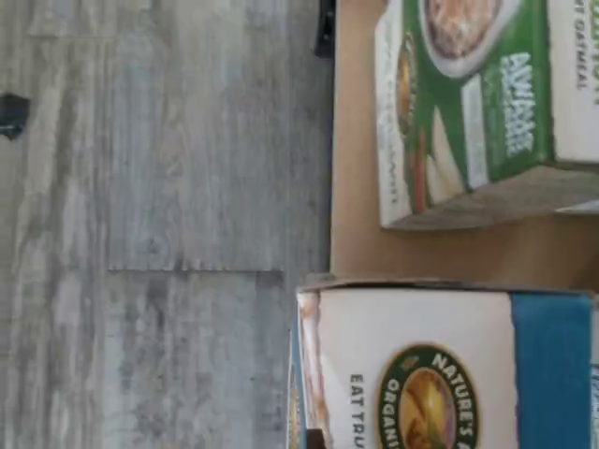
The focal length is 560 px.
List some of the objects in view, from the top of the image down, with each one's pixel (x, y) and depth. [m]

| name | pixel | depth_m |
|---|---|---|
| black plastic part | [325, 43] | 0.425 |
| black plastic part | [14, 109] | 0.429 |
| green oatmeal box | [488, 110] | 0.185 |

